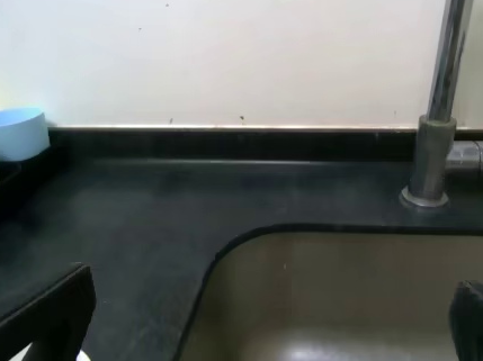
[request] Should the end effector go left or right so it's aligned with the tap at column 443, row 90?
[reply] Right.
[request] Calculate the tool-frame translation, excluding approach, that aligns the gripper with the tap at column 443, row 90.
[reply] Right by 16.3 cm, down by 3.5 cm.
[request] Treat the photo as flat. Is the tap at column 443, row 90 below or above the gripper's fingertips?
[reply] Above.
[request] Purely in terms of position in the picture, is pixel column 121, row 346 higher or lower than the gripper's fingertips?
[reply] Lower.
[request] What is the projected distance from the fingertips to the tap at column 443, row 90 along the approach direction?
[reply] Roughly 28.2 cm.
